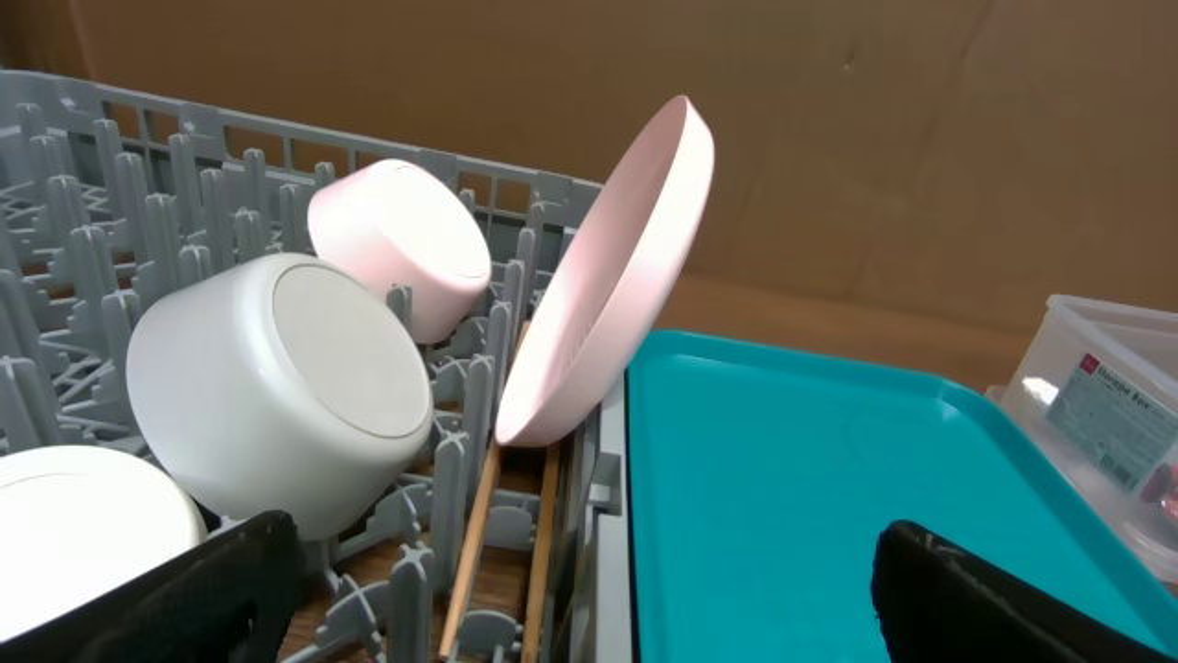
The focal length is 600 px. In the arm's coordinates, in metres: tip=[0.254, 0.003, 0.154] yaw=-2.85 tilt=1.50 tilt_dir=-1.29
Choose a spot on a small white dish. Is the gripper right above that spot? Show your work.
Small white dish: pixel (100, 518)
Spot straight below the gripper: below the picture
Gap right in the picture ~ -0.105 m
Gap up in the picture ~ 0.033 m
Picture right, in the arm's axes = (cos(yaw), sin(yaw)) = (cos(-2.85), sin(-2.85)) = (-0.958, -0.287)
Picture up, in the arm's axes = (-sin(yaw), cos(yaw)) = (0.287, -0.958)
Move = gap right * picture right + gap up * picture up = -0.105 * (-0.958, -0.287) + 0.033 * (0.287, -0.958) = (0.110, -0.001) m
New position = tip + move = (0.254, 0.003) + (0.110, -0.001) = (0.364, 0.002) m
Distance to move = sqrt(0.110**2 + (-0.001)**2) = 0.110 m
Lined up (within 0.02 m)? 0.110 >= 0.02, so no
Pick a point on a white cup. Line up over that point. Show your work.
White cup: pixel (280, 380)
Spot straight below the gripper: below the picture
Gap right in the picture ~ -0.092 m
Gap up in the picture ~ 0.094 m
Picture right, in the arm's axes = (cos(yaw), sin(yaw)) = (cos(-2.85), sin(-2.85)) = (-0.958, -0.287)
Picture up, in the arm's axes = (-sin(yaw), cos(yaw)) = (0.287, -0.958)
Move = gap right * picture right + gap up * picture up = -0.092 * (-0.958, -0.287) + 0.094 * (0.287, -0.958) = (0.115, -0.064) m
New position = tip + move = (0.254, 0.003) + (0.115, -0.064) = (0.369, -0.061) m
Distance to move = sqrt(0.115**2 + (-0.064)**2) = 0.132 m
Lined up already (within 0.02 m)? 0.132 >= 0.02, so no
